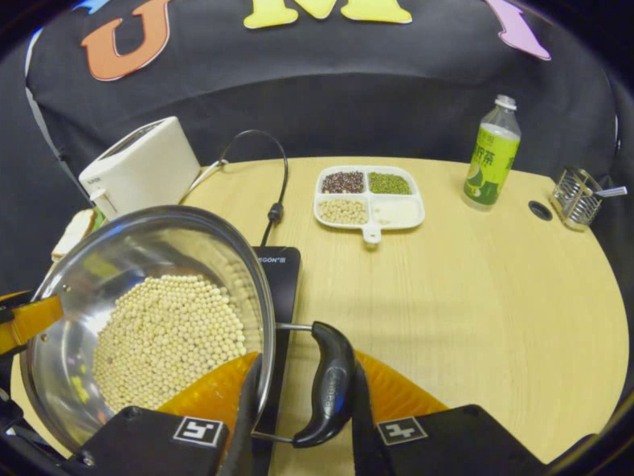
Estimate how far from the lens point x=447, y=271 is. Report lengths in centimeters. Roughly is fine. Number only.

29

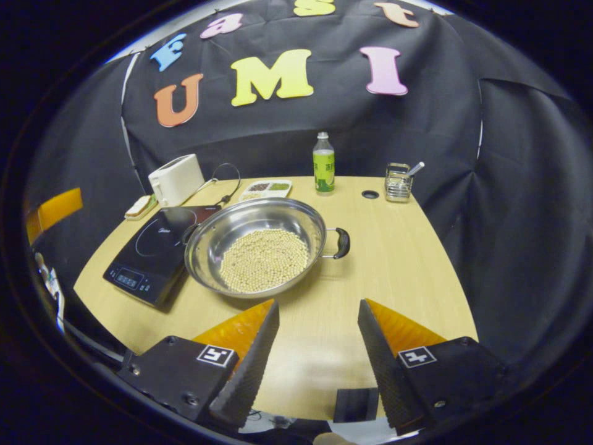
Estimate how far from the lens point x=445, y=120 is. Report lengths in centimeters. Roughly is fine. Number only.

53

